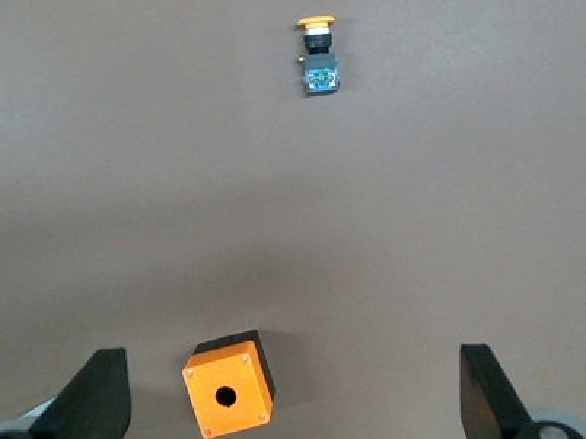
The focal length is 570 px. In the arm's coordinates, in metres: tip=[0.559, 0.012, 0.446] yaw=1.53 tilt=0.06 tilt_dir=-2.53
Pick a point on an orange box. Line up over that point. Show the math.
Orange box: pixel (228, 385)
Spot straight below the gripper: (333, 178)
Offset right in the image ≈ -0.106 m
Offset up in the image ≈ -0.202 m
Image right, in the arm's axes = (cos(yaw), sin(yaw)) = (cos(1.53), sin(1.53)) = (0.041, 0.999)
Image up, in the arm's axes = (-sin(yaw), cos(yaw)) = (-0.999, 0.041)
Move = offset right · image right + offset up · image up = -0.106 · (0.041, 0.999) + (-0.202) · (-0.999, 0.041) = (0.197, -0.114) m
New position = tip + move = (0.559, 0.012) + (0.197, -0.114) = (0.756, -0.102) m
Length of the move = √(0.197² + (-0.114)²) = 0.228 m
Lined up before moving (within 0.02 m)? 0.228 ≥ 0.02, so no
